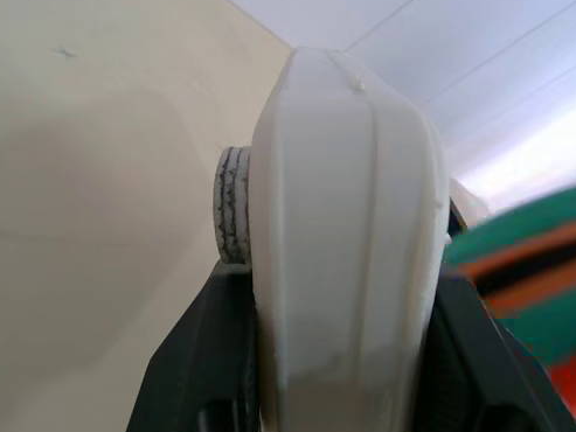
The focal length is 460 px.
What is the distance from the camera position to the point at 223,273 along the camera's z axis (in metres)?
0.079

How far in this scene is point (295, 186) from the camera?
0.206ft

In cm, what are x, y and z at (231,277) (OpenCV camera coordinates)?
(-0.9, 1.0, 7.8)

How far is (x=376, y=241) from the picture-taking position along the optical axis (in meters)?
0.063

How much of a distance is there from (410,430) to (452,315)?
21 millimetres

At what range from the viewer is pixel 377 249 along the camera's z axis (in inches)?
2.47

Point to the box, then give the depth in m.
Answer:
(342,248), 0.063 m

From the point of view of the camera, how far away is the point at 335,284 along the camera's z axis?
0.208 feet

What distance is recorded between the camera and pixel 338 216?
6.2 cm

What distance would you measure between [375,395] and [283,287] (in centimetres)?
2.2

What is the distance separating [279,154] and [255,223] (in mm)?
10

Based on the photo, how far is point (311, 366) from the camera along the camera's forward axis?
6.7cm

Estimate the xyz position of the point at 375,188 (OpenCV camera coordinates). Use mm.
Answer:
(12, -4, 63)

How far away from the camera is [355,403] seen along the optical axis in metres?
0.069
